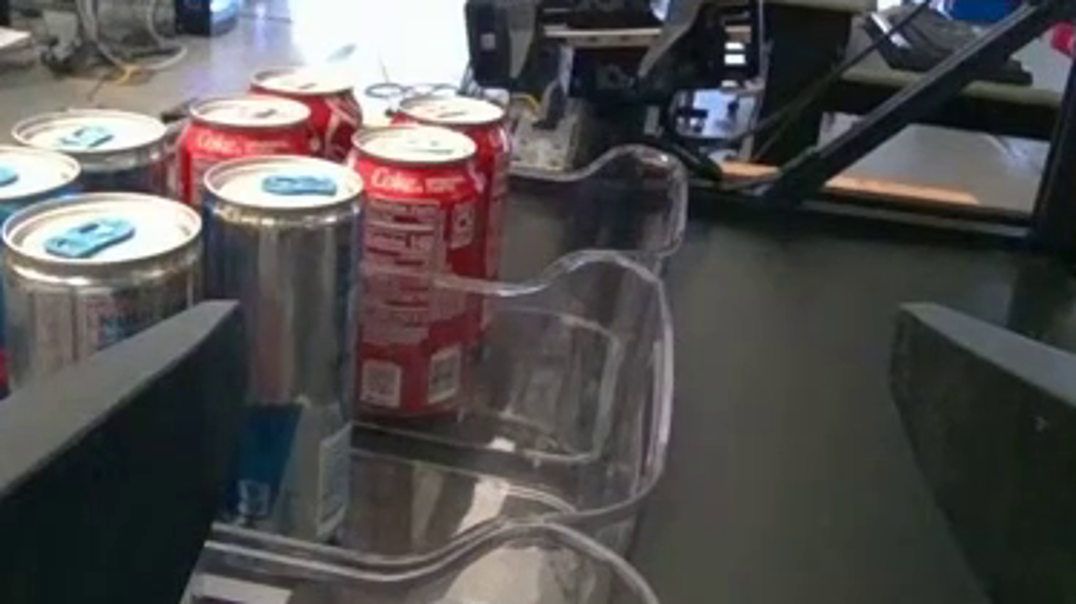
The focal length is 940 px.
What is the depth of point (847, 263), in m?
0.64
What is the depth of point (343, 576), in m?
0.21
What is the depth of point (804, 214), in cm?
77.0
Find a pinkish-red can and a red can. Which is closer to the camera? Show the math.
Pinkish-red can: pixel (309, 84), depth ≈ 48.6 cm
Red can: pixel (412, 159), depth ≈ 39.7 cm
Compare the depths: 39.7 < 48.6
Closer: red can
